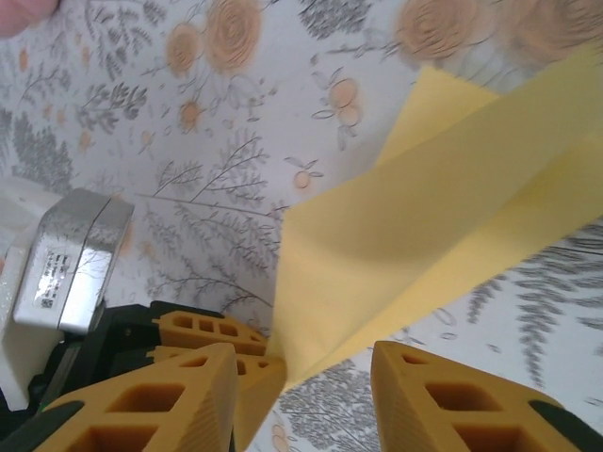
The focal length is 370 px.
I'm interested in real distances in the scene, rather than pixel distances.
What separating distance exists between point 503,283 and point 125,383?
4.69 inches

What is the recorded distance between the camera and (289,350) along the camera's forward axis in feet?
0.582

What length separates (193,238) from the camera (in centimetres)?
22.9

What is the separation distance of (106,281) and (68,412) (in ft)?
0.250

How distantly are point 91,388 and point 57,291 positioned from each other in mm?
67

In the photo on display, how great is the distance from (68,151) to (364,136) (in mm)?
286

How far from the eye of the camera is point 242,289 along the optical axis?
0.208 meters

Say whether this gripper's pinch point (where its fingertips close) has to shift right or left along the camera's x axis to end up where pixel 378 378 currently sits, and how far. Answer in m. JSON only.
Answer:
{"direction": "right", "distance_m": 0.017}

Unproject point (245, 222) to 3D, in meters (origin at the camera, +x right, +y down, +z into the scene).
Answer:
(-0.031, -0.001, 0.200)

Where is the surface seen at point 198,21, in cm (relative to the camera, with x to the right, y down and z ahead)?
(-5.8, -11.3, 20.4)

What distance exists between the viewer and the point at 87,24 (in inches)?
10.85

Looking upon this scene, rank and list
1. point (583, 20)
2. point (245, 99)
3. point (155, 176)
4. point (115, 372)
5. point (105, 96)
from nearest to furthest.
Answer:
point (583, 20), point (115, 372), point (245, 99), point (155, 176), point (105, 96)

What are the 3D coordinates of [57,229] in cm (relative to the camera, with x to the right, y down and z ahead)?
(-7.8, 0.1, 11.7)

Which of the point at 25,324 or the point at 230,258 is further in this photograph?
the point at 230,258

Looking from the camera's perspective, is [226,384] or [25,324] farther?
[25,324]

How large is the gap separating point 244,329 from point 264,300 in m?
0.019

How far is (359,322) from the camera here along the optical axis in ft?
0.509

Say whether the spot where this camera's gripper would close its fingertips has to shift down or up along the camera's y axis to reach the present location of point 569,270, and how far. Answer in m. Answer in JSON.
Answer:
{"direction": "up", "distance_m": 0.020}

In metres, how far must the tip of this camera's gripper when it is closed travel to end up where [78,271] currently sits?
0.082

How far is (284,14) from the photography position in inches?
6.67

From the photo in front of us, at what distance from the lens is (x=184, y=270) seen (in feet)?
0.784

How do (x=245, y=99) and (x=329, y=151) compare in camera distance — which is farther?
(x=245, y=99)

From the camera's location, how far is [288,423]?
7.83 inches

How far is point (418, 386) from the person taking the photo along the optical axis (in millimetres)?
69

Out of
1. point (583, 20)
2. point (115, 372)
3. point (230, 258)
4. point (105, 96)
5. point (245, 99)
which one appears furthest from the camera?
point (105, 96)

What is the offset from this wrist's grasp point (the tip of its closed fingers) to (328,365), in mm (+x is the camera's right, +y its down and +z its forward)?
(12, 33, 83)

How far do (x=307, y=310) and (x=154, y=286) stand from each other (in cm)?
14.6
